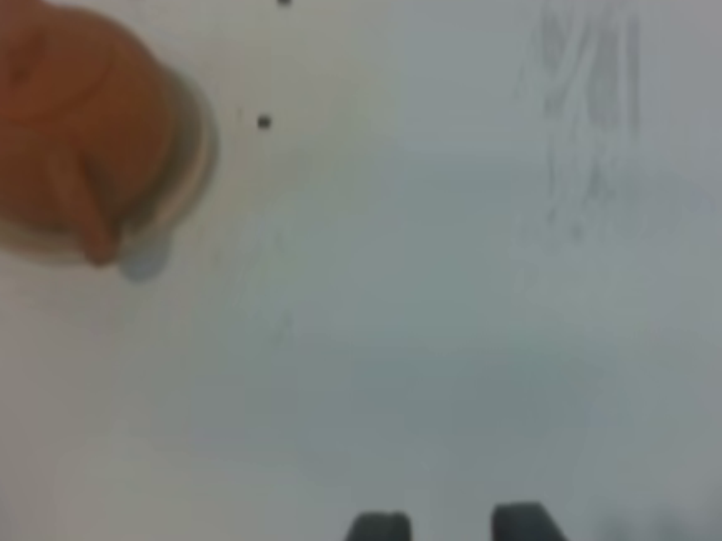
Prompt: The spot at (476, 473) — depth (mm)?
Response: Looks like 358 mm.

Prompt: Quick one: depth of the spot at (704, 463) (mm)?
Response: Estimated at 356 mm.

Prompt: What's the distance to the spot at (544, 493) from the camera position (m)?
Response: Somewhere near 0.353 m.

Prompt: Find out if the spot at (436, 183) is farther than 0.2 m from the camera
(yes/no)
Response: Yes.

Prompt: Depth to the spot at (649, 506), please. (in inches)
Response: It's about 13.8 in away.

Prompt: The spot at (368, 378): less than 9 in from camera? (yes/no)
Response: No.

